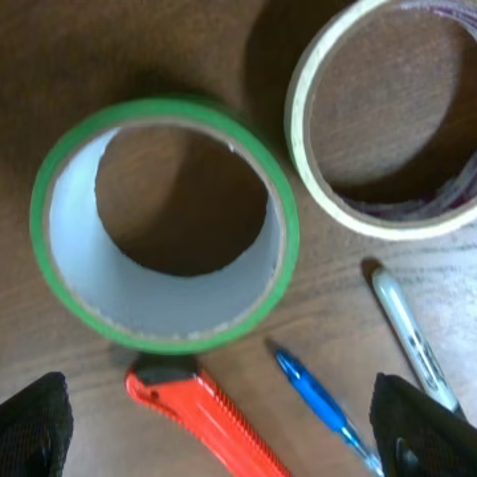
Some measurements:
Can I get the width of the green tape roll, in m? Return JSON.
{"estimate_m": 0.087}
For the blue pen and the green tape roll, which is farther from the camera? Return JSON.
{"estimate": "blue pen"}
